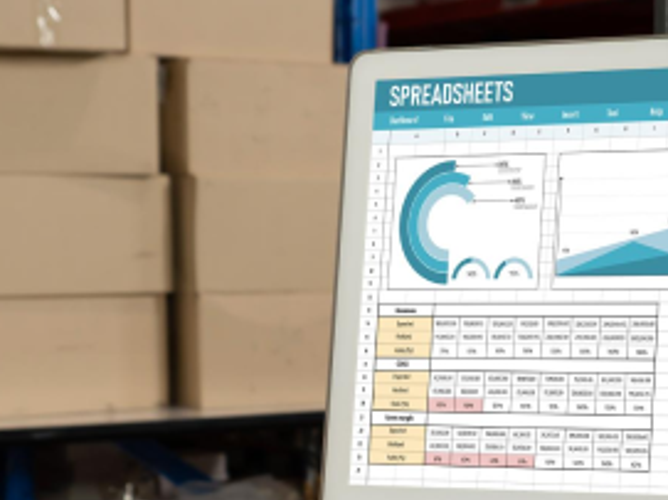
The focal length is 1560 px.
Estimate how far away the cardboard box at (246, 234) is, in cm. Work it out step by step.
Opposite edges: (175, 234), (336, 234)
Actual size ≈ 27.5 cm
Size in pixels = 336 - 175 = 161 px
Depth = focal length × actual size / size in pixels = 1560 × 27.5 / 161 = 266.5 cm
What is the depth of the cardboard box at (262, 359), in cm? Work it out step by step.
Opposite edges: (174, 351), (328, 351)
Actual size ≈ 26.8 cm
Size in pixels = 328 - 174 = 154 px
Depth = focal length × actual size / size in pixels = 1560 × 26.8 / 154 = 271.5 cm
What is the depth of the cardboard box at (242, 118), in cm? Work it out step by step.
Opposite edges: (161, 116), (343, 121)
Actual size ≈ 31.2 cm
Size in pixels = √((343 - 161)² + (121 - 116)²) = 182 px
Depth = focal length × actual size / size in pixels = 1560 × 31.2 / 182 = 267.4 cm
